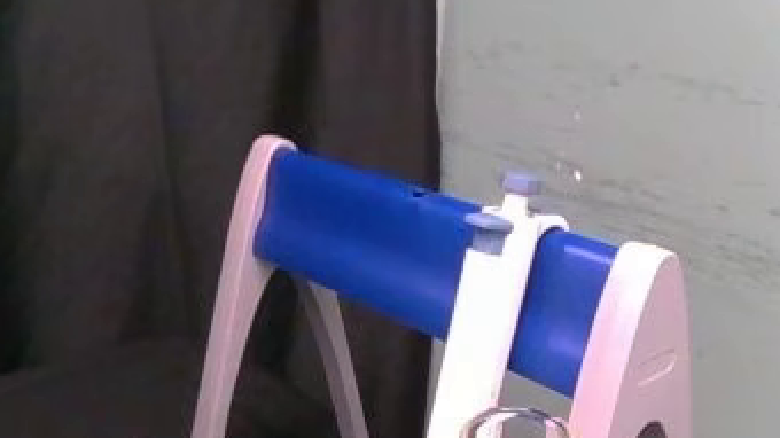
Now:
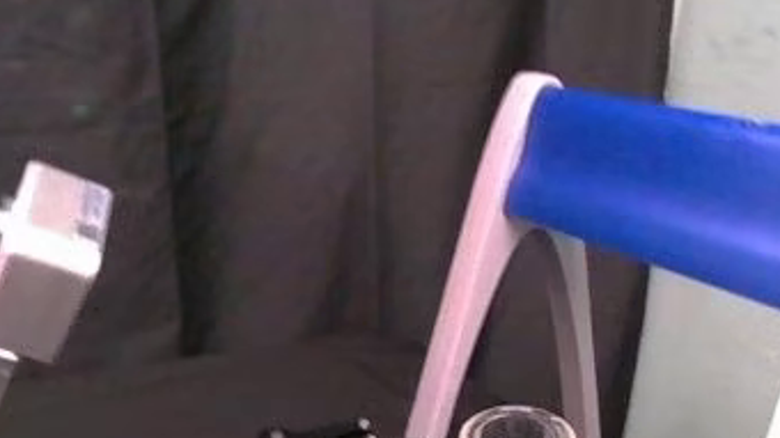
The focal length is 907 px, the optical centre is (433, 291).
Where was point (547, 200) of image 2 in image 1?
[282, 248]
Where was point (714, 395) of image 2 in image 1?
hidden
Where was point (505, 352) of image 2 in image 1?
[313, 337]
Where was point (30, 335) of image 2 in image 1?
out of view
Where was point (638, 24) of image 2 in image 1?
[406, 39]
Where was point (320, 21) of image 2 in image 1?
[103, 57]
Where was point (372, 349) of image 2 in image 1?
[182, 351]
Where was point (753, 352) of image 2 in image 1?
hidden
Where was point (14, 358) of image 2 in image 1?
out of view
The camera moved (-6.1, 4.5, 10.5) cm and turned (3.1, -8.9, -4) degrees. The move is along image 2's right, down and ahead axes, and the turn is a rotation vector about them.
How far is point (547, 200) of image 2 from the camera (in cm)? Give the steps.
Match in image 1: (282, 248)
Lens distortion: small
With the camera's turn undone = (282, 248) rotated by (-3.1, 8.9, 4) degrees = (426, 292)
Parallax in x = 426 − 547 = -121 px
Pixels from centre = 426 − 433 = -7 px
Depth = (focal length × move right − pixels from centre × move ahead) / parallax = (907 × (-6.1) − (-7) × 10.5) / (-121) = (-5532.7 − (-73.5)) / (-121) = -5459.2 / (-121) = 45.1 cm
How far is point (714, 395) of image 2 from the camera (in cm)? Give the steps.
Match in image 1: hidden, so can't triangulate
Depth by eye ≈ 95.7 cm
